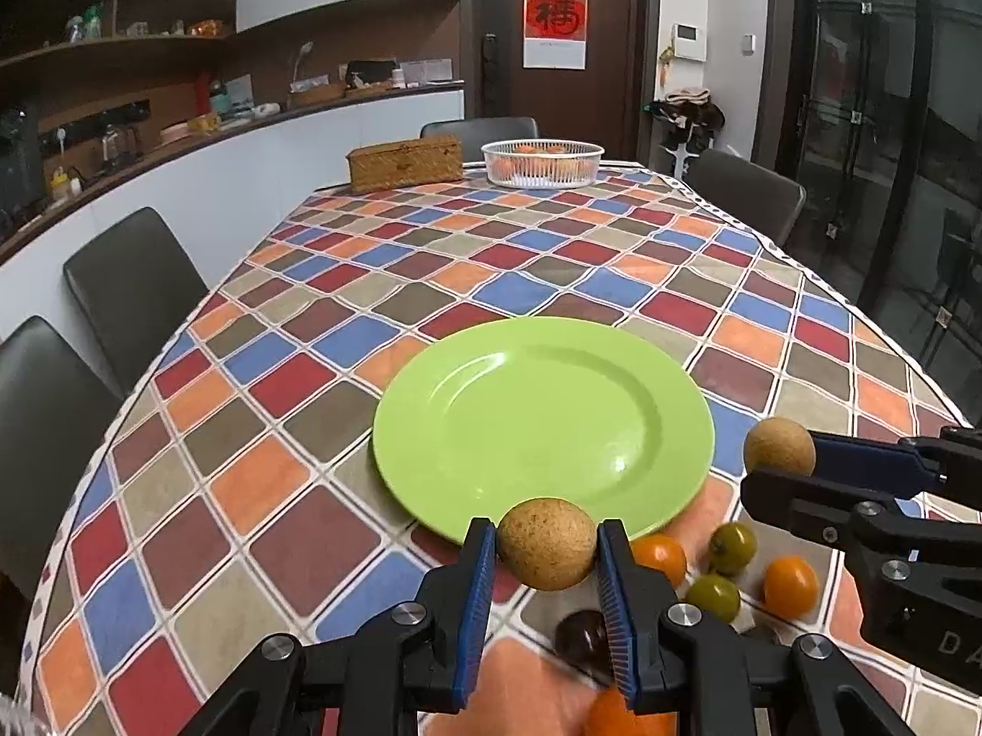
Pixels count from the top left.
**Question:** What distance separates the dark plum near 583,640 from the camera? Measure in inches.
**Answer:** I'd estimate 6.9 in.

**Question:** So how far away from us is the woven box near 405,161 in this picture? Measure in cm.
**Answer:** Its depth is about 81.2 cm.

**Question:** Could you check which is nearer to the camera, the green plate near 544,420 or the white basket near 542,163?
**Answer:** The green plate sits closer.

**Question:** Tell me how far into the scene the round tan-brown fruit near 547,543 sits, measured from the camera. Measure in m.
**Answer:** 0.111 m or so.

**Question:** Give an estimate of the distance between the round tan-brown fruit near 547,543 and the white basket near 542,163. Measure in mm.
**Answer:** Estimated: 882 mm.

